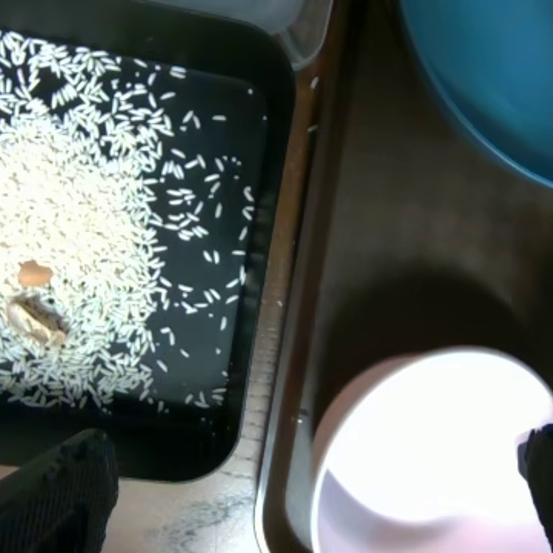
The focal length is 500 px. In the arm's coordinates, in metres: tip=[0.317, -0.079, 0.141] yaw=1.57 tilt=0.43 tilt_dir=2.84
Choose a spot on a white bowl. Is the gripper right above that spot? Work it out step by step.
White bowl: at (423, 490)
Where the gripper would land: (275, 333)
Offset right in the picture ≈ 0.074 m
Offset up in the picture ≈ -0.080 m
Picture right, in the arm's axes = (cos(yaw), sin(yaw)) = (cos(1.57), sin(1.57)) = (0.001, 1.000)
Picture up, in the arm's axes = (-sin(yaw), cos(yaw)) = (-1.000, 0.001)
Move = offset right × picture right + offset up × picture up = 0.074 × (0.001, 1.000) + (-0.080) × (-1.000, 0.001) = (0.080, 0.074) m
New position = tip + move = (0.317, -0.079) + (0.080, 0.074) = (0.397, -0.005) m
Length of the move = √(0.080² + 0.074²) = 0.109 m
Lined up (within 0.02 m)? 0.109 ≥ 0.02, so no
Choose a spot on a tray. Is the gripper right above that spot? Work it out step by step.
Tray: at (172, 437)
Where the gripper would land: (275, 333)
Offset right in the picture ≈ -0.049 m
Offset up in the picture ≈ -0.049 m
Picture right, in the arm's axes = (cos(yaw), sin(yaw)) = (cos(1.57), sin(1.57)) = (0.001, 1.000)
Picture up, in the arm's axes = (-sin(yaw), cos(yaw)) = (-1.000, 0.001)
Move = offset right × picture right + offset up × picture up = -0.049 × (0.001, 1.000) + (-0.049) × (-1.000, 0.001) = (0.049, -0.049) m
New position = tip + move = (0.317, -0.079) + (0.049, -0.049) = (0.366, -0.128) m
Length of the move = √(0.049² + (-0.049)²) = 0.069 m
Lined up (within 0.02 m)? 0.069 ≥ 0.02, so no
